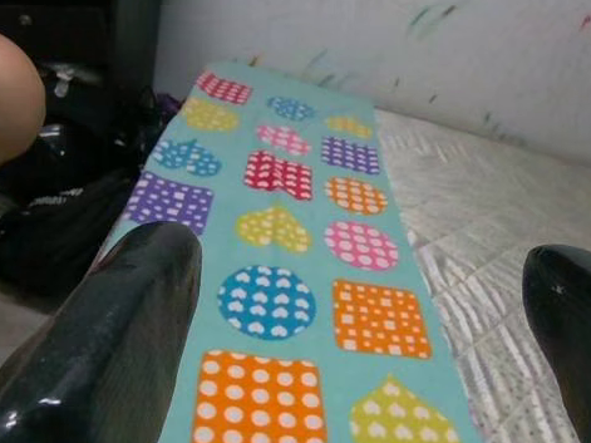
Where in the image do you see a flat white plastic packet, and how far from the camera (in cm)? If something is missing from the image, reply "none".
none

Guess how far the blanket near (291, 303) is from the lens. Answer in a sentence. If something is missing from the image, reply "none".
The blanket near (291, 303) is at a depth of 68.9 cm.

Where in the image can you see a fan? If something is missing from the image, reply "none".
none

